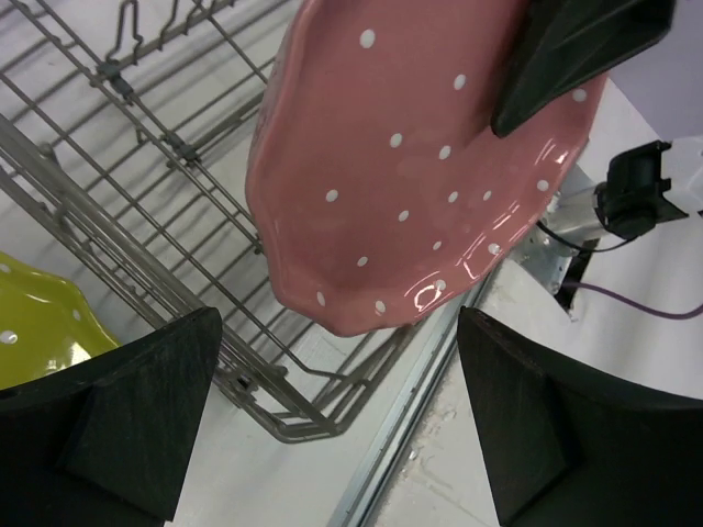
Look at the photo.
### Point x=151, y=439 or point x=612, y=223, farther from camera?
Point x=612, y=223

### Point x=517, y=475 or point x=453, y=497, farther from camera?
Point x=453, y=497

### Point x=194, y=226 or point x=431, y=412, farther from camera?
Point x=431, y=412

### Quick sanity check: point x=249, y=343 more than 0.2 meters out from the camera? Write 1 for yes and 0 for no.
1

